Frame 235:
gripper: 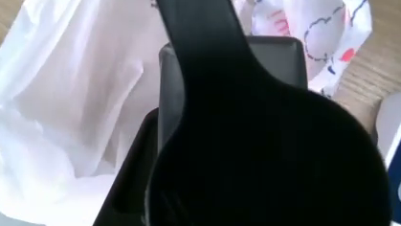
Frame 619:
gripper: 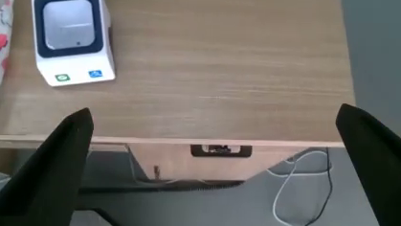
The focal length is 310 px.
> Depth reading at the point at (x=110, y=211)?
109.8 centimetres
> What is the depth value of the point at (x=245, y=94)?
47.6 centimetres
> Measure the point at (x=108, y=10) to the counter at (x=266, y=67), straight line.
26.4 centimetres
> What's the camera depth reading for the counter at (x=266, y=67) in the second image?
49.3 centimetres
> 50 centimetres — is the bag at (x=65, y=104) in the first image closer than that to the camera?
yes
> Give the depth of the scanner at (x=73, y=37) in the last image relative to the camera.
41.5 centimetres
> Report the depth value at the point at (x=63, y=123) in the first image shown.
30.1 centimetres
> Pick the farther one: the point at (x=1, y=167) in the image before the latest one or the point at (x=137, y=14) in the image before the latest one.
the point at (x=137, y=14) in the image before the latest one
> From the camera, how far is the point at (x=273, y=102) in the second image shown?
47.5 centimetres
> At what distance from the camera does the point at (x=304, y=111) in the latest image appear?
47.6 centimetres
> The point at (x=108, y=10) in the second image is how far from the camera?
50.0 centimetres
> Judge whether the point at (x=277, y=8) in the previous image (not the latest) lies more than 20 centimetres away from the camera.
yes
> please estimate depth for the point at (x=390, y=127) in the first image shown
22.2 centimetres
